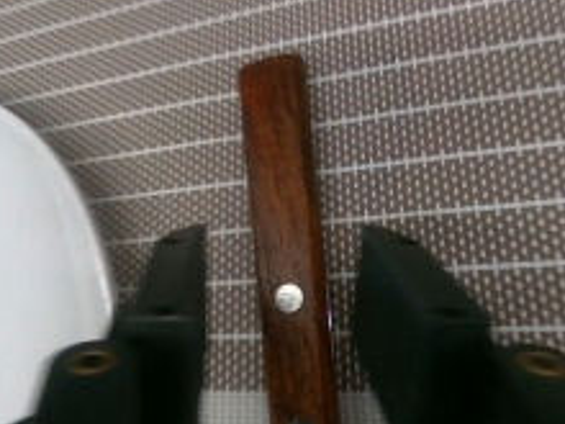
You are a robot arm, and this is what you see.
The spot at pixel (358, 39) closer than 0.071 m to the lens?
No.
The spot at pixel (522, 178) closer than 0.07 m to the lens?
No.
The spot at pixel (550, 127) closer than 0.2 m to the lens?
Yes.
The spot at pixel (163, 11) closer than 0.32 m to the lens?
Yes.
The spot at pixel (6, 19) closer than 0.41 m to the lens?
Yes.
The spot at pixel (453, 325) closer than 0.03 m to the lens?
No.
